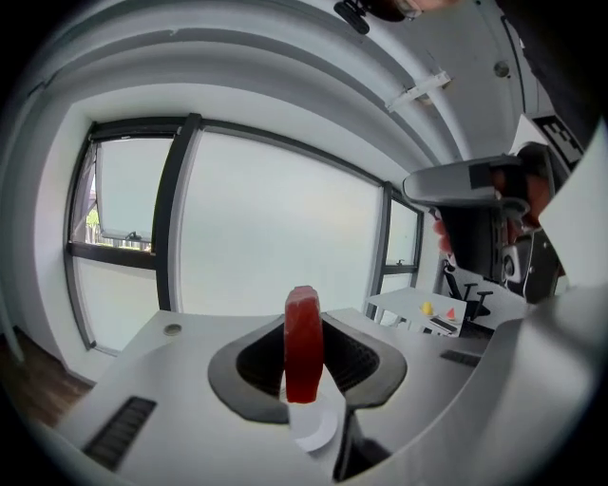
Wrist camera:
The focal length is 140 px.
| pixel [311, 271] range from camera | 106.0 centimeters |
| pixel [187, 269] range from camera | 70.4 centimeters |
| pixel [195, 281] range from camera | 72.8 centimeters |
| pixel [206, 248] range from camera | 74.8 centimeters |
